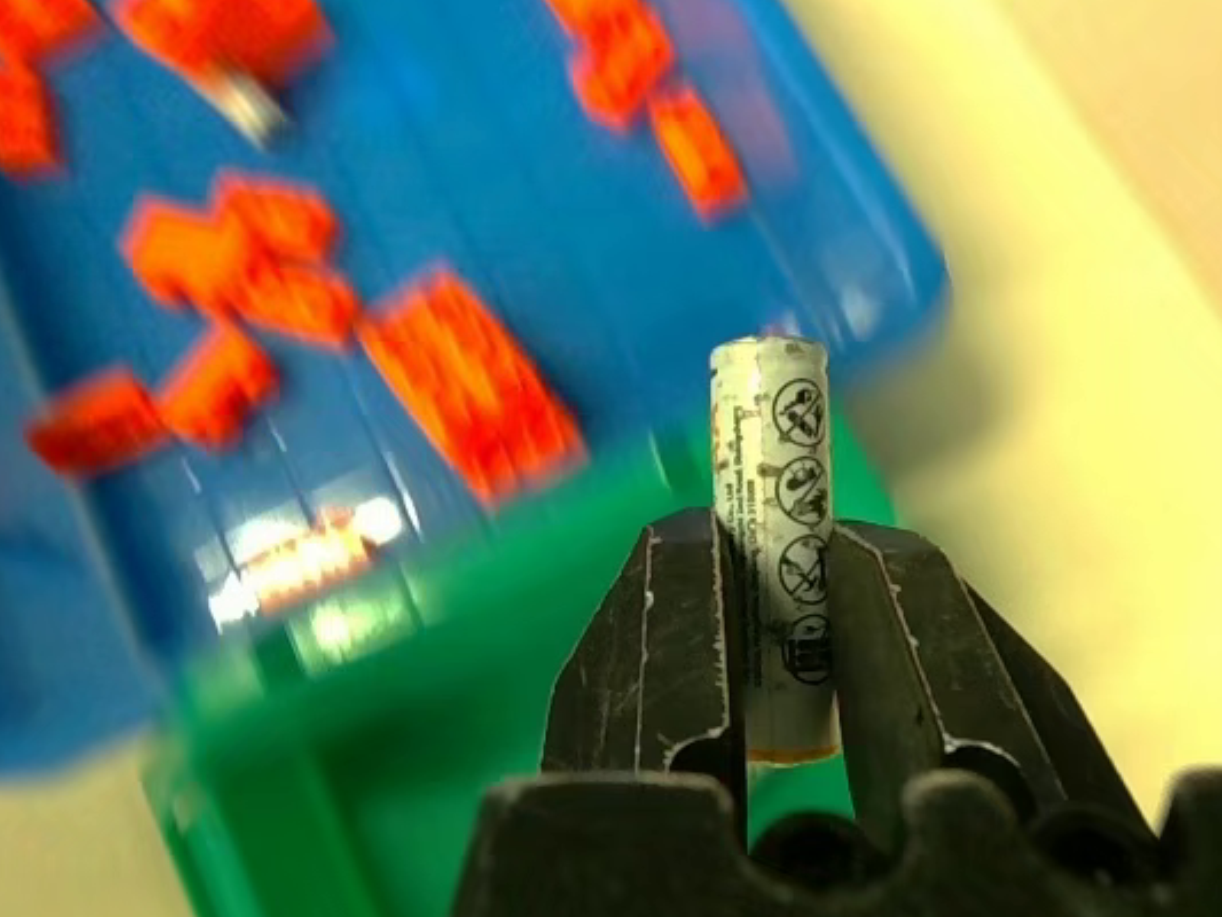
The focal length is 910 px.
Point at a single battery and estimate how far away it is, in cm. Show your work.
Location: (771, 528)
Edges: (767, 338), (781, 762)
Apparent size = √((781 − 767)² + (762 − 338)²) = 424 px
True size ≈ 4.8 cm
Depth = focal length × true size ÷ apparent size = 910 × 4.8 ÷ 424 = 10.3 cm
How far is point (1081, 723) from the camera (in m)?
0.068
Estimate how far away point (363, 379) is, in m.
0.257
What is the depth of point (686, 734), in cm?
6.3
